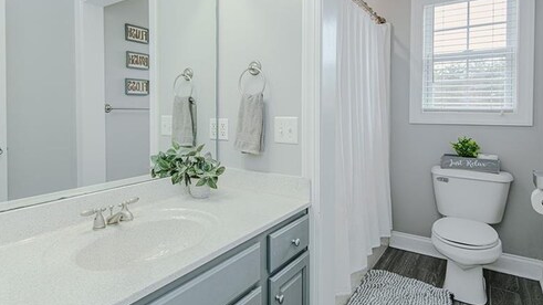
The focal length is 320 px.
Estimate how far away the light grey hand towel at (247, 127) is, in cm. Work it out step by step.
Endpoints: (252, 93), (248, 154)
Actual size ≈ 28.4 cm
Size in pixels = √((252 − 248)² + (154 − 93)²) = 61 px
Depth = focal length × actual size ÷ size in pixels = 320 × 28.4 ÷ 61 = 149.0 cm
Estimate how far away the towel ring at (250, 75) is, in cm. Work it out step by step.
Endpoints: (252, 60), (252, 94)
Actual size ≈ 16.1 cm
Size in pixels = 94 − 60 = 34 px
Depth = focal length × actual size ÷ size in pixels = 320 × 16.1 ÷ 34 = 151.5 cm
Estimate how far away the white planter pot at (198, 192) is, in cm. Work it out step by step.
Endpoints: (188, 191), (211, 192)
Actual size ≈ 10.4 cm
Size in pixels = √((211 − 188)² + (192 − 191)²) = 23 px
Depth = focal length × actual size ÷ size in pixels = 320 × 10.4 ÷ 23 = 144.7 cm
